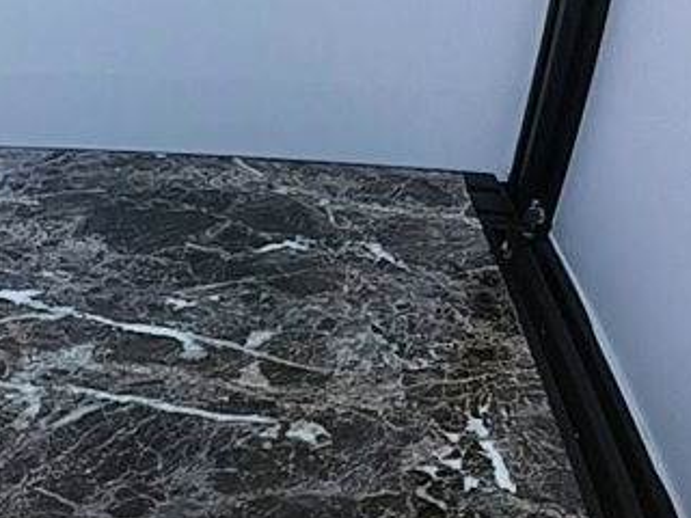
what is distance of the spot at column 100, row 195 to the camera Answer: 0.396 m
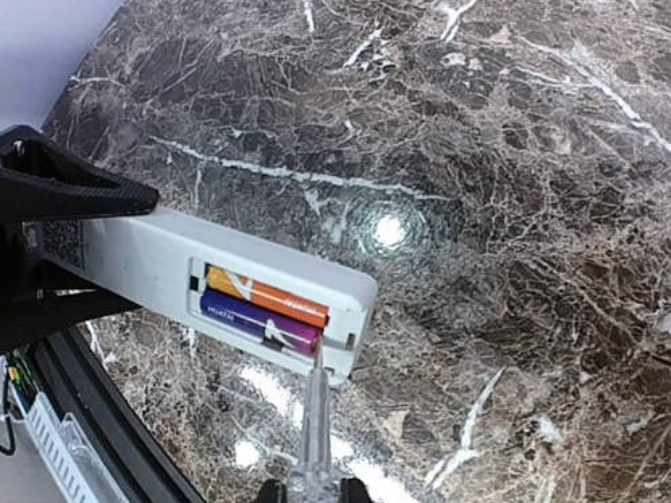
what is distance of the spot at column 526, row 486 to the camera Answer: 0.193 m
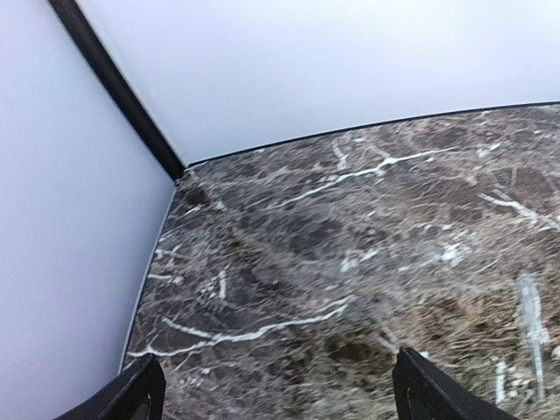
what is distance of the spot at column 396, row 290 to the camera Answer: 0.278 m
